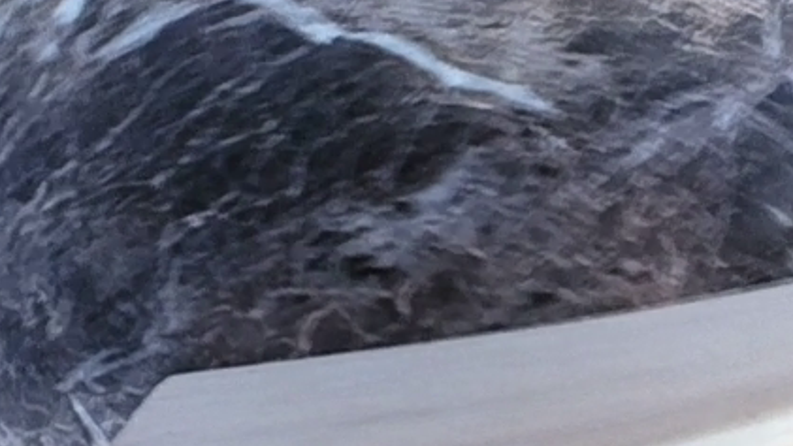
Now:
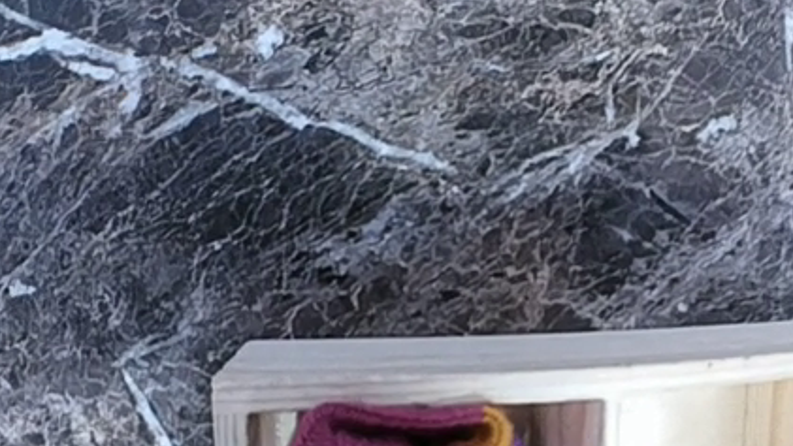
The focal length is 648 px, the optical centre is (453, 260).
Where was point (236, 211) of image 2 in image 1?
[224, 169]
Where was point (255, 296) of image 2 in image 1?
[253, 296]
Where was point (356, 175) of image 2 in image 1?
[413, 117]
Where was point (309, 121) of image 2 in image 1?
[341, 31]
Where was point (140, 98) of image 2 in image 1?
[85, 1]
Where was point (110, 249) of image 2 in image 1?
[44, 225]
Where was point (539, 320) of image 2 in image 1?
hidden
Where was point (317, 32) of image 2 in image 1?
out of view
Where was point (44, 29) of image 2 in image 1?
out of view
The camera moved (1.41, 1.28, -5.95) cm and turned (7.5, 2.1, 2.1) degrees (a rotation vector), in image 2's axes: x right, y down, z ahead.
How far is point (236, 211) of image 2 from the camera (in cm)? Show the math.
Match in image 1: (224, 169)
Lens distortion: too large to triangulate
Estimated depth ≈ 16.6 cm
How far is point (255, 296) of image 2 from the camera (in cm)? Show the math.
Match in image 1: (253, 296)
Lens distortion: small
Corrected for the turn = (253, 296) rotated by (-7.5, -2.1, -2.1) degrees = (226, 391)
Shift in y = 391 - 296 = 95 px
Pixels from centre = 391 - 260 = 131 px
Depth = (focal length × move down - pixels from centre × move ahead) / shift = (648 × 1.28 - 131 × (-5.95)) / 95 = (829.44 - (-779.45)) / 95 = 1608.89 / 95 = 16.9 cm
